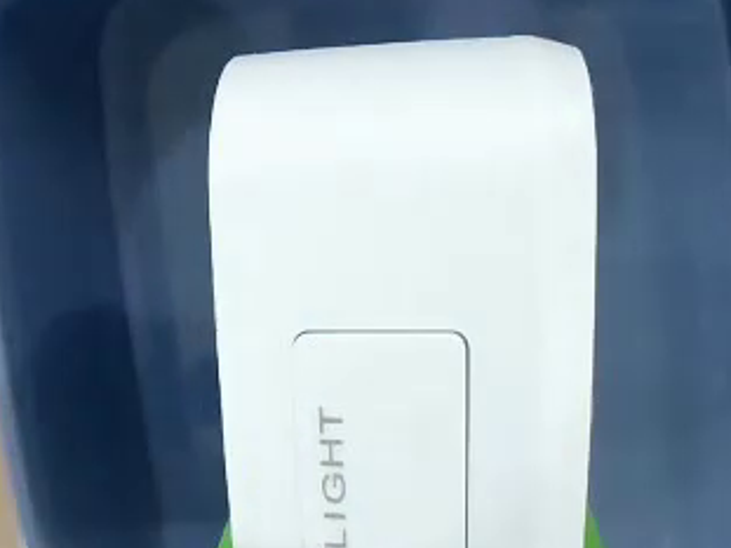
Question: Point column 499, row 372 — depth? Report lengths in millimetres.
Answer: 95 millimetres

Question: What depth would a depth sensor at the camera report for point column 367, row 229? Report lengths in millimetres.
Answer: 94 millimetres

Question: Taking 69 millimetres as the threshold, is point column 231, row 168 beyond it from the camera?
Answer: yes

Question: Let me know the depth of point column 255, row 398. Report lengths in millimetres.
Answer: 98 millimetres

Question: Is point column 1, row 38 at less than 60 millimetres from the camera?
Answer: no

